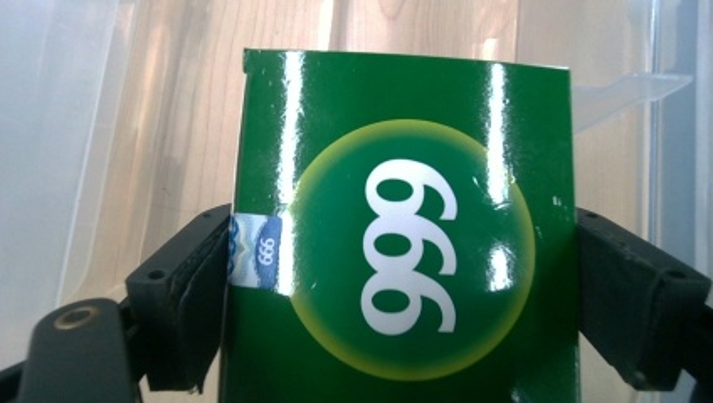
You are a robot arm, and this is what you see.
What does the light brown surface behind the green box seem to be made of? It seems to be made of wood, or something with a wood-grain finish.
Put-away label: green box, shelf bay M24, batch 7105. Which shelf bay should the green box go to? The green box should go to shelf bay M24.
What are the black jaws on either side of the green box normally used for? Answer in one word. Gripping
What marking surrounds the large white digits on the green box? A large circle with a yellowish-green edge surrounds the digits.
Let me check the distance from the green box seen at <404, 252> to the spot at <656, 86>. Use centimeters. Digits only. 18.8
